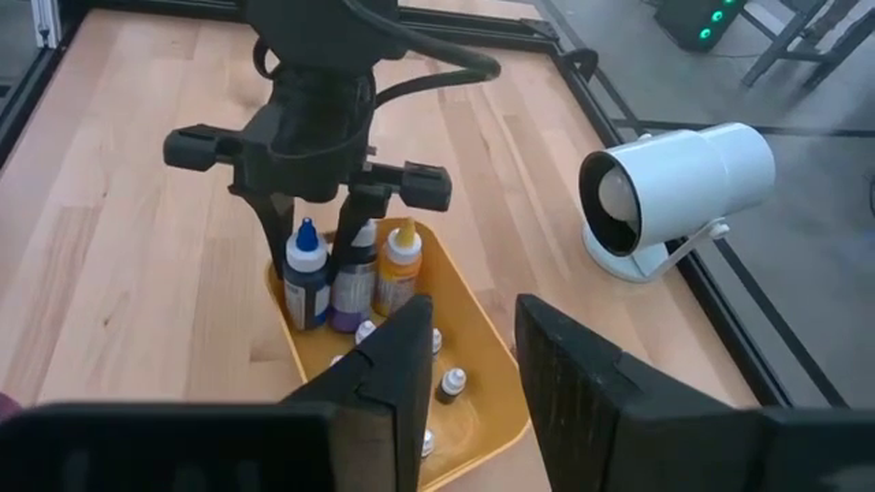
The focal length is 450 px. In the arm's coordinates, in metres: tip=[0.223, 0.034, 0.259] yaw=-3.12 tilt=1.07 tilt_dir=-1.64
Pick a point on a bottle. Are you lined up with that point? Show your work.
Bottle: pixel (305, 268)
Where the gripper would land if lowered vertically: below the picture
Gap right in the picture: about -0.075 m
Gap up in the picture: about 0.131 m
Picture right, in the arm's axes = (cos(yaw), sin(yaw)) = (cos(-3.12), sin(-3.12)) = (-1.000, -0.022)
Picture up, in the arm's axes = (-sin(yaw), cos(yaw)) = (0.022, -1.000)
Move = gap right * picture right + gap up * picture up = -0.075 * (-1.000, -0.022) + 0.131 * (0.022, -1.000) = (0.078, -0.129) m
Goal = tip + move = (0.223, 0.034) + (0.078, -0.129) = (0.301, -0.095) m
Distance to move = sqrt(0.078^2 + (-0.129)^2) = 0.151 m
Lined up (within 0.02 m)? 0.151 >= 0.02, so no
